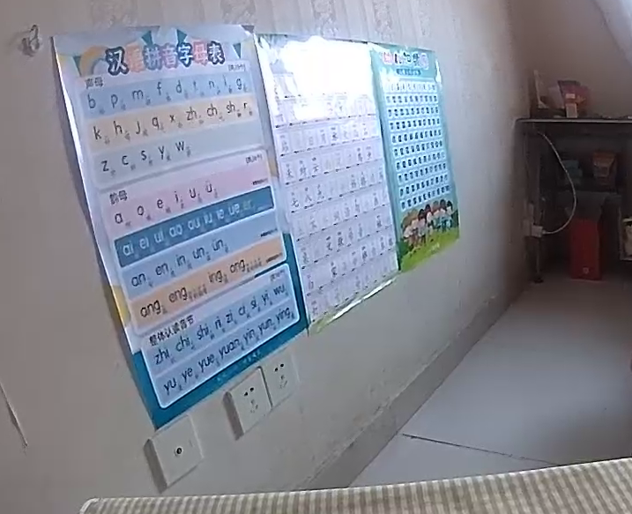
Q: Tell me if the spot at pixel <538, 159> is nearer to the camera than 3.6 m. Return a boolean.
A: true
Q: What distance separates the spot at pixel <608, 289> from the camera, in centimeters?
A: 207.1 cm
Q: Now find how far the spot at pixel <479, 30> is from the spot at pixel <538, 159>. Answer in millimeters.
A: 702 mm
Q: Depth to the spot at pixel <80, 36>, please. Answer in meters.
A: 0.666 m
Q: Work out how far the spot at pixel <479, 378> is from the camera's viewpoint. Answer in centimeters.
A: 153.2 cm
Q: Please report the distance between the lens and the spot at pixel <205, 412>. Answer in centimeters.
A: 84.1 cm
